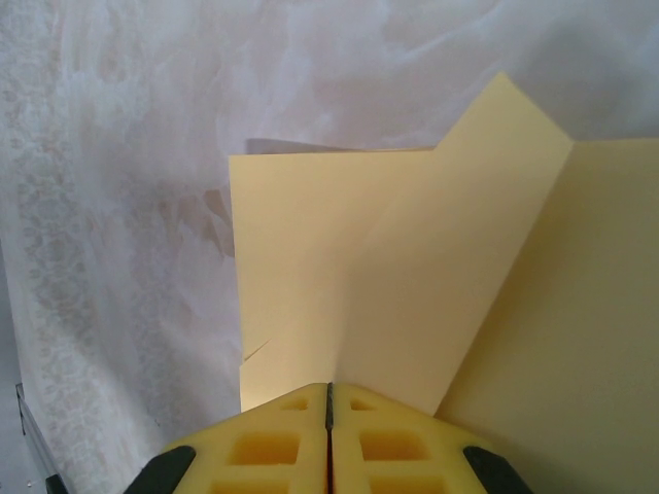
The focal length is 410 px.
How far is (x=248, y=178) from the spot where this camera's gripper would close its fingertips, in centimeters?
6.1

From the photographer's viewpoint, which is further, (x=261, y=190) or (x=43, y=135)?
(x=43, y=135)

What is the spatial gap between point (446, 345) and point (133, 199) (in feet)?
0.484

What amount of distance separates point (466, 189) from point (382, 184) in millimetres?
17

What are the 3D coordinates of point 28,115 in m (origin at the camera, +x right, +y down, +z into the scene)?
(-0.217, -0.098, 0.288)

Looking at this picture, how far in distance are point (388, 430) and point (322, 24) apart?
8.1 cm

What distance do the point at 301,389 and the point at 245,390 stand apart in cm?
4.3

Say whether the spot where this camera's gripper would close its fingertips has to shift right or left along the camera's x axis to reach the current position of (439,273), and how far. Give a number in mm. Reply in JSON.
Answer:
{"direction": "right", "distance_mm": 19}

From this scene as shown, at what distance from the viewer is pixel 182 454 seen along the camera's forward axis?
2.44 inches

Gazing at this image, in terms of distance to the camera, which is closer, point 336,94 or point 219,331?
point 336,94

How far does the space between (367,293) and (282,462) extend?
0.035m

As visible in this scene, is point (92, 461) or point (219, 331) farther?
point (92, 461)

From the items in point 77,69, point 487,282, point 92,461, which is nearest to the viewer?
point 487,282

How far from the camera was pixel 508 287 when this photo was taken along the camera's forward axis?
0.064 m

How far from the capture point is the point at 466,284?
68mm

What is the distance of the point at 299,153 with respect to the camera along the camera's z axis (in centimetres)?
9.4

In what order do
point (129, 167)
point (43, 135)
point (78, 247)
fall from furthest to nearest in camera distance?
1. point (43, 135)
2. point (78, 247)
3. point (129, 167)

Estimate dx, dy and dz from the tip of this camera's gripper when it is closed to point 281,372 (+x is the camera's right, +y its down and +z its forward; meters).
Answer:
(-0.013, -0.003, 0.014)

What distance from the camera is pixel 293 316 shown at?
101 millimetres

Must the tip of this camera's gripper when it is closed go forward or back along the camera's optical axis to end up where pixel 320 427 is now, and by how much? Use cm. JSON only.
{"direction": "back", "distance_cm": 2.3}

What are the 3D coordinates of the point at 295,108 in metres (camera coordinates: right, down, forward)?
(-0.008, -0.033, 0.094)

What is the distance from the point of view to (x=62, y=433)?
0.367 metres

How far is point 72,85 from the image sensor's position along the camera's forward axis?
207 millimetres

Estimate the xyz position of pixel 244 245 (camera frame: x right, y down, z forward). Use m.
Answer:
(-0.024, -0.002, 0.113)

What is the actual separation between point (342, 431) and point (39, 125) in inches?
11.90

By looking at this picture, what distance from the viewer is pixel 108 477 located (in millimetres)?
268

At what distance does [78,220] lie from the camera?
23.2 cm
